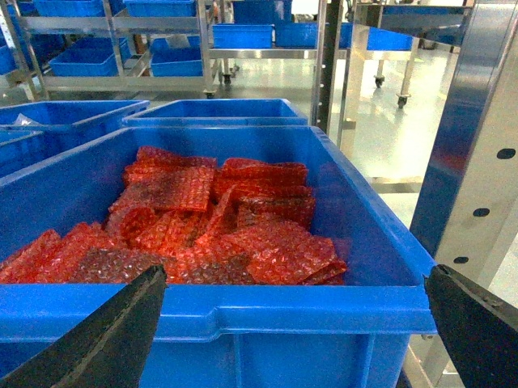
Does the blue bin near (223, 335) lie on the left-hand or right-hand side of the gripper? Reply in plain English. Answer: I'm going with left.
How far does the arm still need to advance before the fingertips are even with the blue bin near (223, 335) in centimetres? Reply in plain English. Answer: About 2.8 centimeters.
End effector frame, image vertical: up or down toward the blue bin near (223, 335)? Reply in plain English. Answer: The answer is down.
